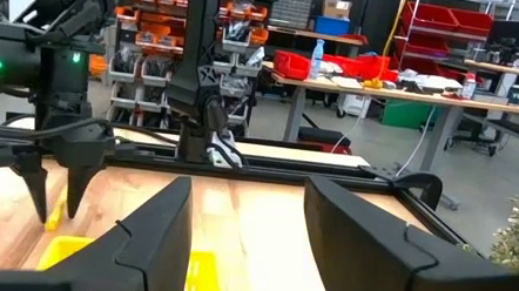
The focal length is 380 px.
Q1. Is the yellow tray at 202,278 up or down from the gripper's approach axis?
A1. down

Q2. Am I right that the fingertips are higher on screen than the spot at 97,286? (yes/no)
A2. yes

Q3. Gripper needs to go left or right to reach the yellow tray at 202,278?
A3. left

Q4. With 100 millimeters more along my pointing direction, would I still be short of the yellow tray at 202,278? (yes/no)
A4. yes

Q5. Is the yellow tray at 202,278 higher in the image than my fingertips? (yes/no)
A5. no

